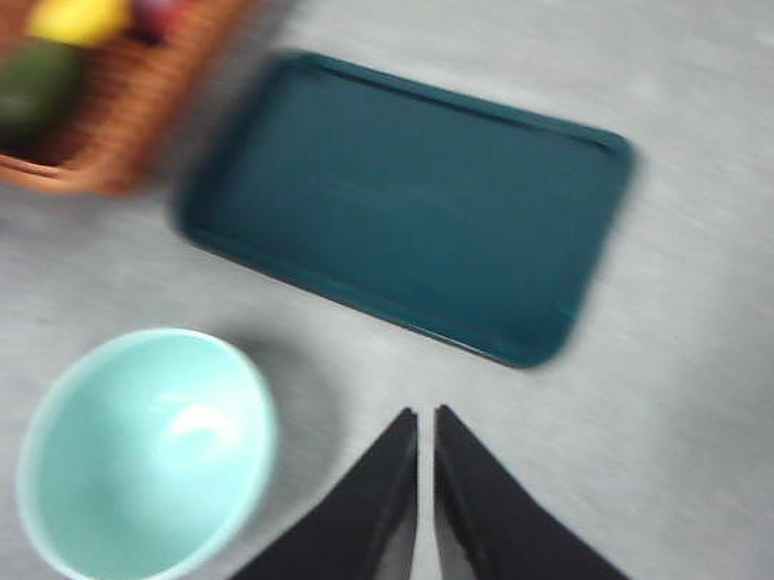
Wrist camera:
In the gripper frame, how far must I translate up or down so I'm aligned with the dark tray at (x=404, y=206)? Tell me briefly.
Move 3.6 centimeters down.
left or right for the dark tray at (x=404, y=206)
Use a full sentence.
In the photo, the dark tray at (x=404, y=206) is found to the left of the gripper.
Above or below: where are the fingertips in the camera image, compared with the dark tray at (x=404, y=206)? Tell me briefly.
In the camera image, the fingertips are below the dark tray at (x=404, y=206).
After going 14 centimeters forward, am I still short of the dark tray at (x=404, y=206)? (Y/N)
Y
